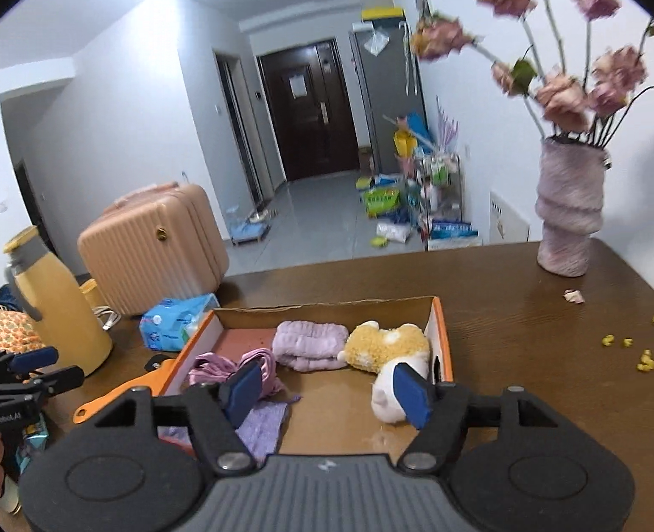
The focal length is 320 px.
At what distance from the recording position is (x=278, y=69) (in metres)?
3.962

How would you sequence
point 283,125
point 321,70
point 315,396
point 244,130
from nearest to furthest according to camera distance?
point 315,396
point 244,130
point 321,70
point 283,125

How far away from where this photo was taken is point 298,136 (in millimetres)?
4444

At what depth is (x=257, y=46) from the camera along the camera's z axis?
12.391 ft

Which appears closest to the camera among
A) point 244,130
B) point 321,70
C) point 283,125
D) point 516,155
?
point 516,155

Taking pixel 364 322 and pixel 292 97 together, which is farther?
pixel 292 97

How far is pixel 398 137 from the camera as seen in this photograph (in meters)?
2.494

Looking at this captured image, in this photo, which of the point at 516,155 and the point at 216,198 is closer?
the point at 516,155

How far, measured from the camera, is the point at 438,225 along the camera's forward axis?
1.888 meters

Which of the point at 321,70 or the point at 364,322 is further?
the point at 321,70

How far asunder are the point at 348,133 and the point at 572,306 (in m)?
4.448

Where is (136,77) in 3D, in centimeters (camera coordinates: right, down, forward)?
(-174.5, -179.6, 214.2)

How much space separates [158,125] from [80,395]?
8.860ft

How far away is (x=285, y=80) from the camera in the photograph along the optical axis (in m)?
4.042

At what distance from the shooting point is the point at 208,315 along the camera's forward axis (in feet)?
1.455

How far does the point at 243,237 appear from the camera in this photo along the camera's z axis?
2868 millimetres

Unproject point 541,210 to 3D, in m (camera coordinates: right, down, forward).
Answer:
(0.374, -0.106, 0.456)

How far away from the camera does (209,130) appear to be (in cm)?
267.0

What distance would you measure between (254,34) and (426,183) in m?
3.773

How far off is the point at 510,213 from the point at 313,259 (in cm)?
152.8

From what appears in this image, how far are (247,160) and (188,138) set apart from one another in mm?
1156

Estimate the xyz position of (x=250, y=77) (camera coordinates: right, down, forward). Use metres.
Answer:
(-1.056, -2.646, 3.734)

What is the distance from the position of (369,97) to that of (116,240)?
8.766 feet
